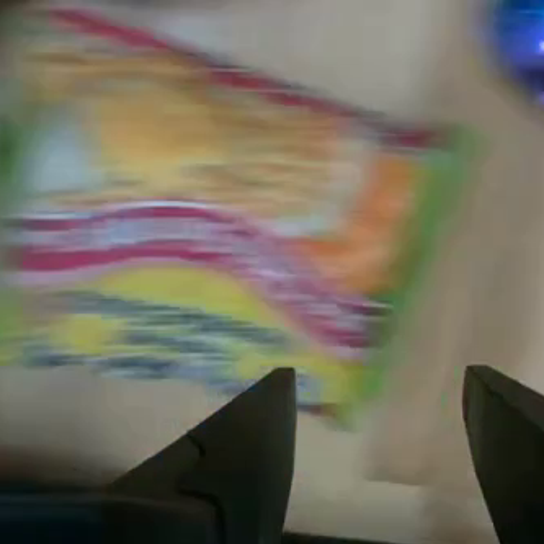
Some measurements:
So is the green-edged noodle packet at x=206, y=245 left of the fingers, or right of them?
left
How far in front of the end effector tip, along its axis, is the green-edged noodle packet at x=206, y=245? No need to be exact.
2in
